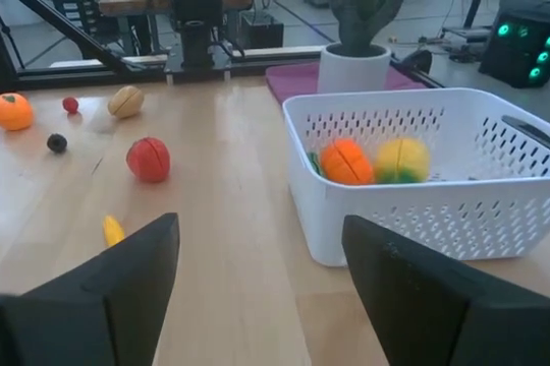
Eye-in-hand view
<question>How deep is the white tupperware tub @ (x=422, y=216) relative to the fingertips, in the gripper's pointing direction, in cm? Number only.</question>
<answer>9.3</answer>
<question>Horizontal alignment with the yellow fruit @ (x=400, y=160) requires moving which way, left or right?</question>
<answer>right</answer>
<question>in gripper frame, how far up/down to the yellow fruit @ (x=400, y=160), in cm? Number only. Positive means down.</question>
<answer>3.1</answer>
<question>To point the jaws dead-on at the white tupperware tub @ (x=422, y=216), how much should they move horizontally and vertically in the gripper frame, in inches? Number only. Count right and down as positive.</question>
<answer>4.4, 1.5</answer>
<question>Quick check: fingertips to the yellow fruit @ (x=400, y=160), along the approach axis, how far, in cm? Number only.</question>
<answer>19.1</answer>
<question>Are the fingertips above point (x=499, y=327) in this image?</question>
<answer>yes</answer>
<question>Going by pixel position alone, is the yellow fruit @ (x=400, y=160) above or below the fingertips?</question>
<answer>above</answer>
